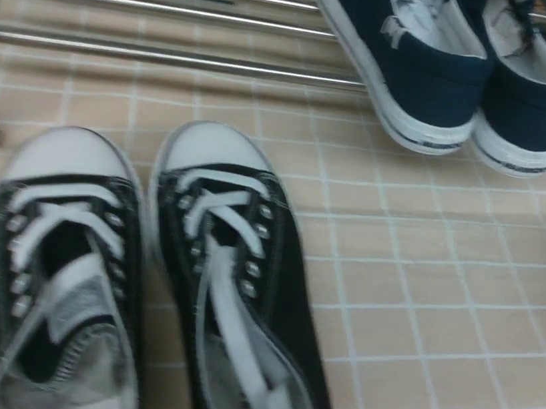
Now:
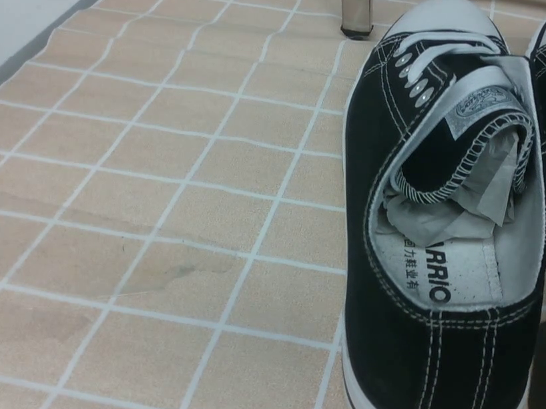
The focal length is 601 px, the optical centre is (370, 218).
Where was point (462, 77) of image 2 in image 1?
[61, 271]
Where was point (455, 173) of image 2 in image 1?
[59, 372]
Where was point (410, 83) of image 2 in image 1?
[16, 266]
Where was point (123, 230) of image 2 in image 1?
out of view
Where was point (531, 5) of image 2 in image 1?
[174, 86]
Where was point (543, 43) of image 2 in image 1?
[167, 167]
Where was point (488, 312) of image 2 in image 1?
out of view
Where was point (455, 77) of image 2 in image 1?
[55, 271]
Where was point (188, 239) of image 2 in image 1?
out of view
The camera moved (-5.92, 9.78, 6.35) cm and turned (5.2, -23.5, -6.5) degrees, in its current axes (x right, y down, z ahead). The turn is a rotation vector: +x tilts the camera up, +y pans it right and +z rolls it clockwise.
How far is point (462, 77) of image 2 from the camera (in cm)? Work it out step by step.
In image 1: (61, 271)
Lens distortion: small
With the camera's turn undone = (61, 271) rotated by (-5.2, 23.5, 6.5) degrees = (323, 299)
Shift in y = 299 - 77 = 222 px
Pixels from centre = 299 - 218 = 81 px
Depth = (focal length × move down - pixels from centre × move ahead) / shift = (601 × 9.78 - 81 × 6.35) / 222 = (5877.78 - 514.35) / 222 = 5363.43 / 222 = 24.2 cm
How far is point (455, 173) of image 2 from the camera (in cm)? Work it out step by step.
In image 1: (59, 372)
Lens distortion: small
With the camera's turn undone = (59, 372) rotated by (-5.2, 23.5, 6.5) degrees = (309, 390)
Shift in y = 390 - 173 = 217 px
Pixels from centre = 390 - 218 = 172 px
Depth = (focal length × move down - pixels from centre × move ahead) / shift = (601 × 9.78 - 172 × 6.35) / 217 = (5877.78 - 1092.2) / 217 = 4785.58 / 217 = 22.1 cm
